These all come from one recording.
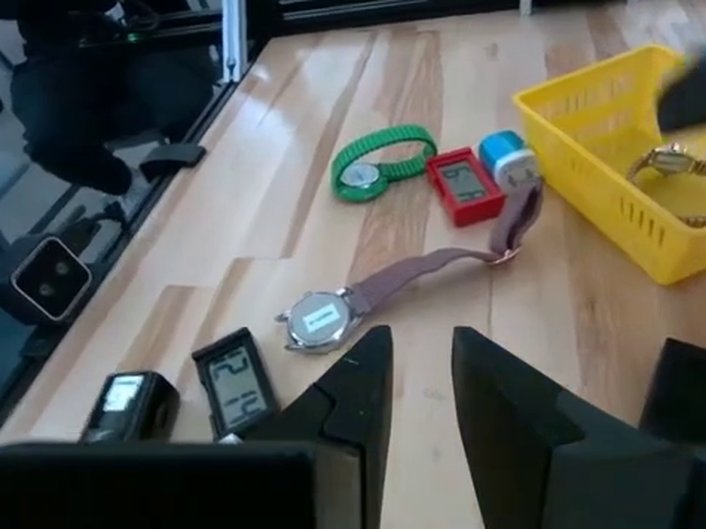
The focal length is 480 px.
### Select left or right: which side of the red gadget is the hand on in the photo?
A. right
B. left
B

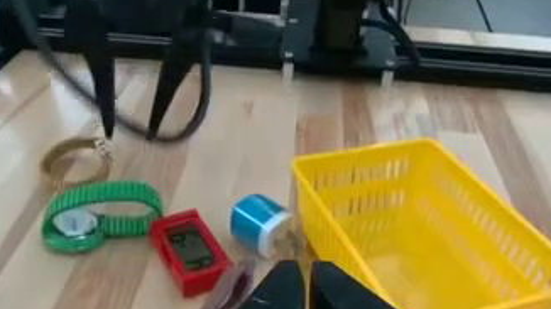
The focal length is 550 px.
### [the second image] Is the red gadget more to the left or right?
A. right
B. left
B

